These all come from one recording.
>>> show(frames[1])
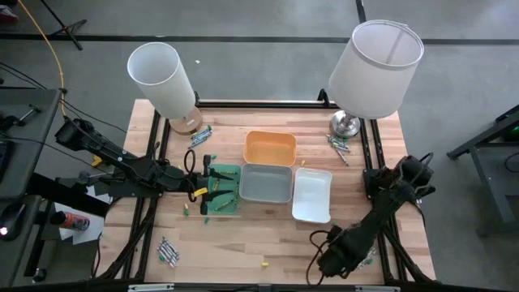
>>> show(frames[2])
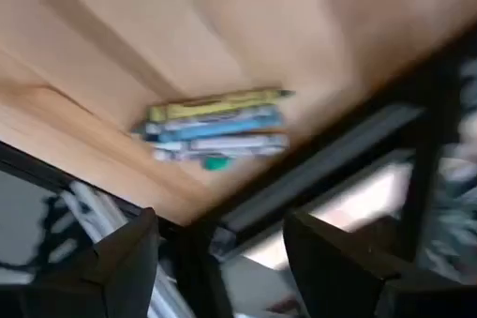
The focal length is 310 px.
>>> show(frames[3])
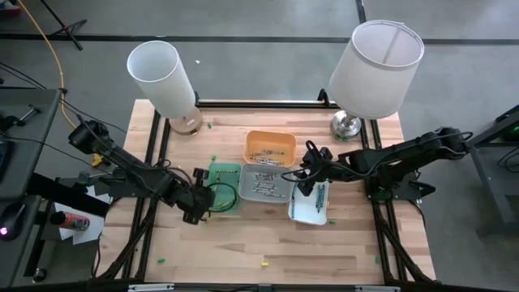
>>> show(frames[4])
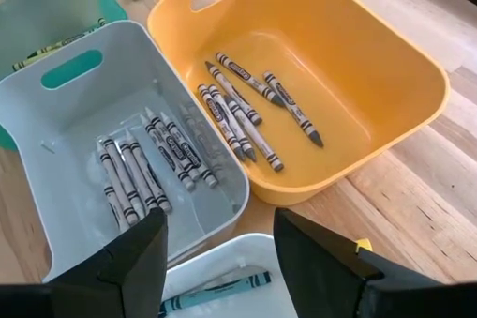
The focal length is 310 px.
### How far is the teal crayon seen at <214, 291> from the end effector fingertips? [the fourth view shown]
13.6 centimeters

